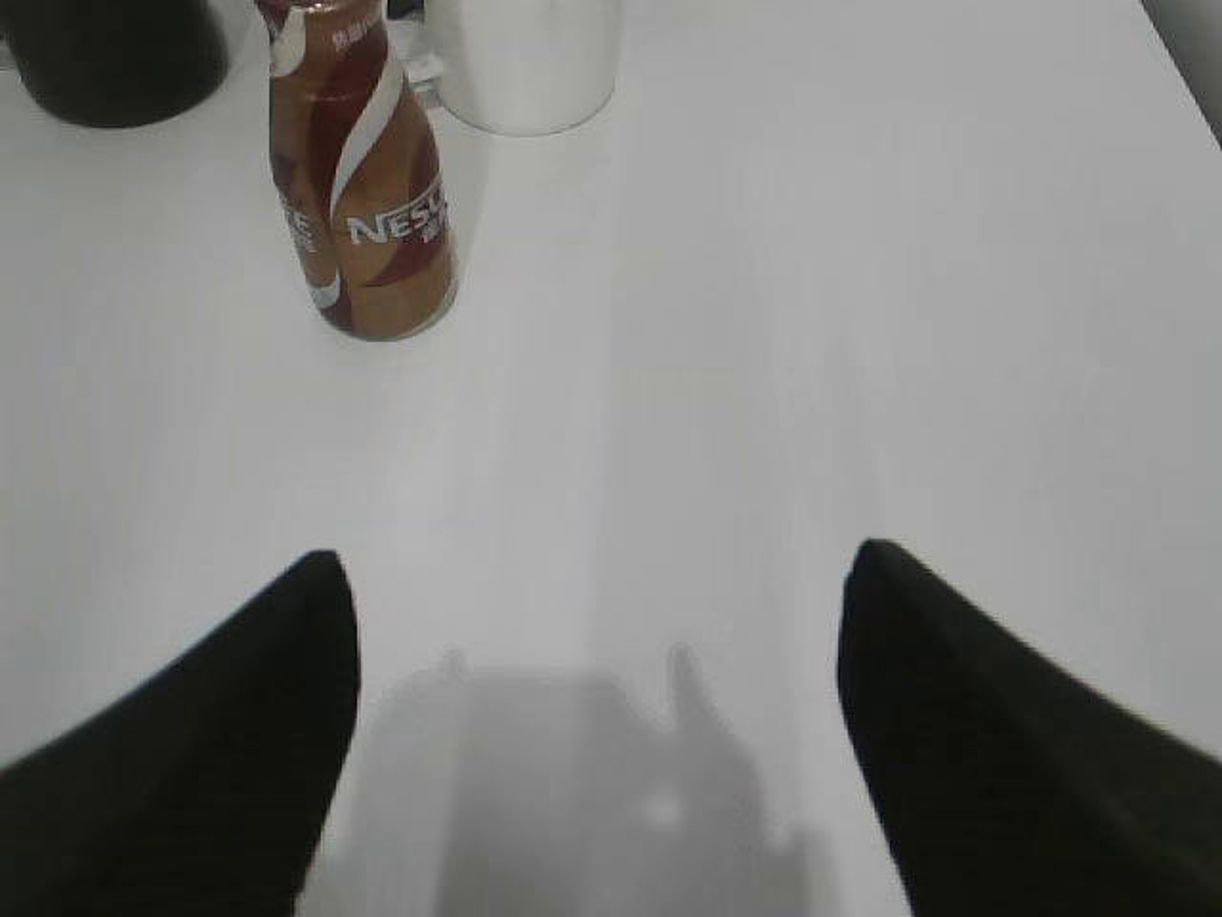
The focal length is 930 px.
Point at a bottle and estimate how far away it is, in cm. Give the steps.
Location: (354, 148)
Opposite edges: (273, 178), (435, 152)
Size in the image = sqrt((435 - 273)**2 + (178 - 152)**2) = 164 px
Actual size ~ 5.2 cm
Depth = focal length * actual size / size in the image = 930 * 5.2 / 164 = 29.5 cm
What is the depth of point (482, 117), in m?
0.428
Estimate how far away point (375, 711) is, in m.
0.274
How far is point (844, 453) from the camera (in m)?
0.331
